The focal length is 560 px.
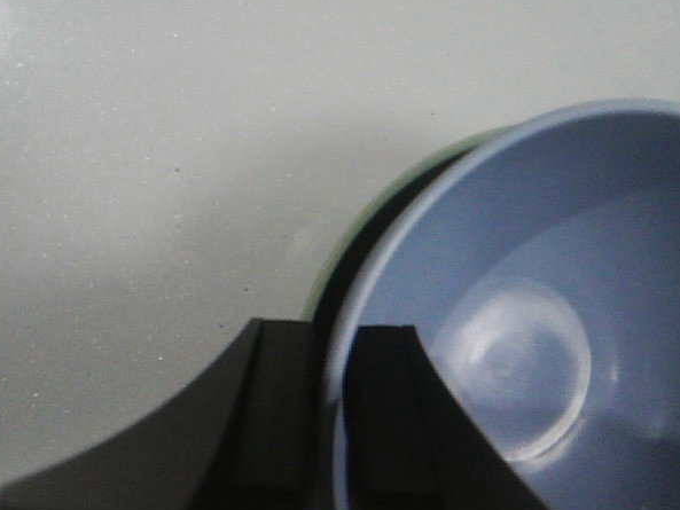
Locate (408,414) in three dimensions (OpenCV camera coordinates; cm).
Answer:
(1.0, 2.4, 8.7)

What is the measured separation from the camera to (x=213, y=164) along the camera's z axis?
180mm

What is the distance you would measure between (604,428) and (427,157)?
0.099m

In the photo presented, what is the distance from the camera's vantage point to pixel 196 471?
0.066 metres

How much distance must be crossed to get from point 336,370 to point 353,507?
1.06 inches

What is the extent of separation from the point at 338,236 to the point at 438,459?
0.115m

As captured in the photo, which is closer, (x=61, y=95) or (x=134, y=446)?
(x=134, y=446)

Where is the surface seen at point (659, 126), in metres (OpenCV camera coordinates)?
(0.069, -0.028, 0.122)

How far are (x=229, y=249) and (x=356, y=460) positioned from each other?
114 millimetres

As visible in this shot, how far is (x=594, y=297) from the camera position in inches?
6.54

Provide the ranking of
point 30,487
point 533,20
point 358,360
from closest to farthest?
point 30,487, point 358,360, point 533,20

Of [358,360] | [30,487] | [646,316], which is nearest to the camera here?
[30,487]

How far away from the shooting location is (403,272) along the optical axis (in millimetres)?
142

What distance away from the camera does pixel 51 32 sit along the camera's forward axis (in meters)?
0.172

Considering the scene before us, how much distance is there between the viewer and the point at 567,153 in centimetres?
13.0

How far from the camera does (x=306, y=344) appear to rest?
10.5cm

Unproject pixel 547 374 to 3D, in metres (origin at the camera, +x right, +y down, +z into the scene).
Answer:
(0.062, 0.036, 0.171)

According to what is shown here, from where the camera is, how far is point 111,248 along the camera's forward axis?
0.578 ft

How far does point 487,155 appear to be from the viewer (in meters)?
0.120

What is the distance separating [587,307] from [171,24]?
155 millimetres

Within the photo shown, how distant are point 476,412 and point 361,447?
9.8 centimetres

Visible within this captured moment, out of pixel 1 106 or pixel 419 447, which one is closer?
pixel 419 447

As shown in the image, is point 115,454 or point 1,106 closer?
point 115,454
